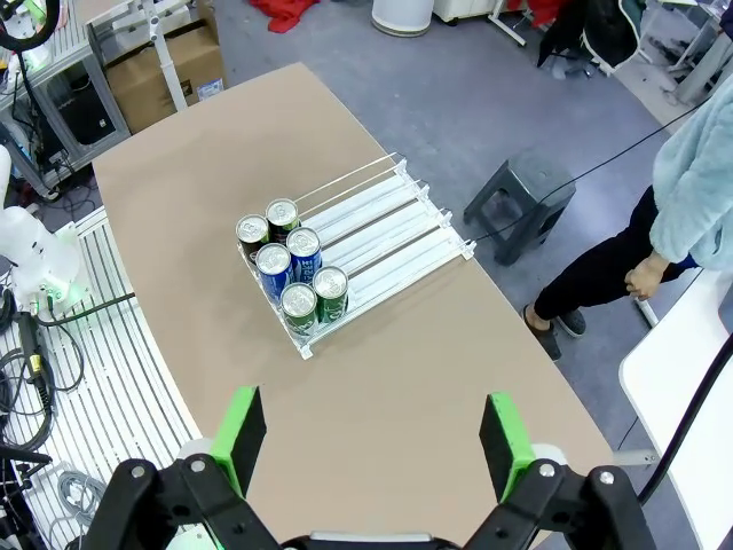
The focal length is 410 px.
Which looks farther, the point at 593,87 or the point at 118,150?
the point at 593,87

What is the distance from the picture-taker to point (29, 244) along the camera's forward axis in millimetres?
657

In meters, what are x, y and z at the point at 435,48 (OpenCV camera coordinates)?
(0.457, -1.514, 2.339)

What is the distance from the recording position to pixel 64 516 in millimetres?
618

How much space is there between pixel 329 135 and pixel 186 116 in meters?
0.361

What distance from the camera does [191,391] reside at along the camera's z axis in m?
0.647

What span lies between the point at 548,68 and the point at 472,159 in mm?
1213

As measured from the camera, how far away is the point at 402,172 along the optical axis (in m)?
0.841

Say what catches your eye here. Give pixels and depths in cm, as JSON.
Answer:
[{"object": "dispenser", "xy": [389, 219], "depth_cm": 79.7}]

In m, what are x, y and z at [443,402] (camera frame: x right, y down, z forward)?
(0.134, 0.203, 0.672)

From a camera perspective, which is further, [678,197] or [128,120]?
[128,120]

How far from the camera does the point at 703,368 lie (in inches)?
29.37

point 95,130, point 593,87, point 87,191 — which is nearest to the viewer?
point 95,130

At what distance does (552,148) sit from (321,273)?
2.056m

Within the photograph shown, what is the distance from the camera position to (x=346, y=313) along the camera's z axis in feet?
2.340

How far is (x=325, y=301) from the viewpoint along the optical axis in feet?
1.956

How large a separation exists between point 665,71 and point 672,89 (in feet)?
1.049

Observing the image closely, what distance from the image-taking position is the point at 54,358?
0.757 metres
